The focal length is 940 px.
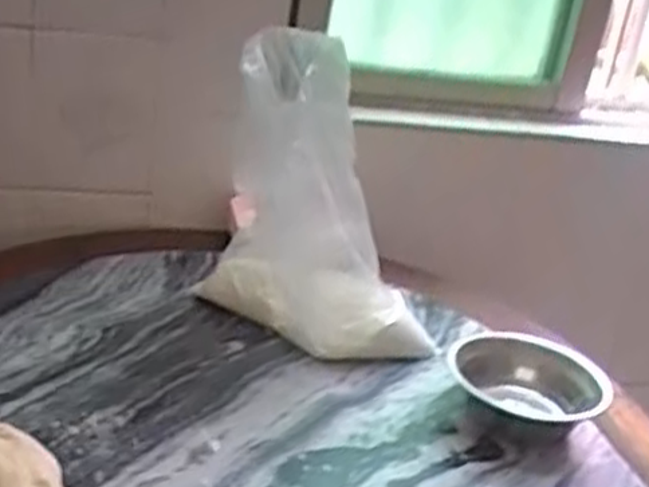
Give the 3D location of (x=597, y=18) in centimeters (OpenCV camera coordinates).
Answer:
(38.0, -31.4, 132.8)

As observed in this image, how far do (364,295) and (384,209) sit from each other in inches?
15.11

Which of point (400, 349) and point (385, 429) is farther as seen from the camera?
point (400, 349)

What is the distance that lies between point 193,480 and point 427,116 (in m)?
0.69

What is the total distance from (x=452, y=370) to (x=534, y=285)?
0.69m

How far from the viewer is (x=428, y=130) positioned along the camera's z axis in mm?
1337

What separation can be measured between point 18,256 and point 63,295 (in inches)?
5.12

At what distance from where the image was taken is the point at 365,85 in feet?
3.96

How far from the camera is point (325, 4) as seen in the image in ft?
3.99

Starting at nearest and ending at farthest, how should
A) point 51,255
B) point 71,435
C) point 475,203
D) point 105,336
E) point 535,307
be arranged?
point 71,435 → point 105,336 → point 51,255 → point 475,203 → point 535,307

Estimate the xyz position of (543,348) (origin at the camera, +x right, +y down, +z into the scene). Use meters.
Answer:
(0.224, 0.107, 0.973)

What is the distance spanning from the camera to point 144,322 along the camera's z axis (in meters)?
1.03

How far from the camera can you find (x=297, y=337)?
103.8 centimetres

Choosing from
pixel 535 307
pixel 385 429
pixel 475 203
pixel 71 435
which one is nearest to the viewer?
pixel 71 435

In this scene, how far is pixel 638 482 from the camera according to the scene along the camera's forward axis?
884mm

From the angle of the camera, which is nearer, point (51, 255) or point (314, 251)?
point (314, 251)

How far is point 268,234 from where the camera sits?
3.534 ft

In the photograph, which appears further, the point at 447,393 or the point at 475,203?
the point at 475,203

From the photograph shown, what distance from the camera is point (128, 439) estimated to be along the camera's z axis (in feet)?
2.72

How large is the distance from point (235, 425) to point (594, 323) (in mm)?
1020

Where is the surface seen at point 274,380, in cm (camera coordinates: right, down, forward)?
(-5.1, 13.9, 95.6)

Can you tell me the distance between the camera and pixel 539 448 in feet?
2.95

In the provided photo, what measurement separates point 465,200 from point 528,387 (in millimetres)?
542
